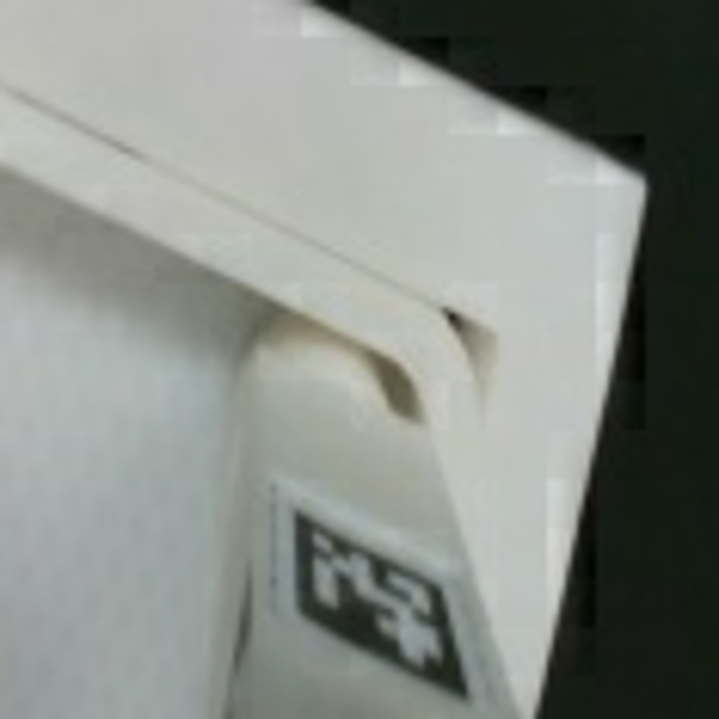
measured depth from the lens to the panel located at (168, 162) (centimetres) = 16.1
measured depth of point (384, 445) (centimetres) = 15.6
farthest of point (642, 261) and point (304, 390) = point (642, 261)
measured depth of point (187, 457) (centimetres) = 19.4
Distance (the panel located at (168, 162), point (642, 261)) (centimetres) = 9.8
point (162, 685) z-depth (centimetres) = 20.0
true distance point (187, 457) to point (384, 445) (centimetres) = 5.5
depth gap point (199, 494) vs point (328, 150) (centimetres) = 3.2
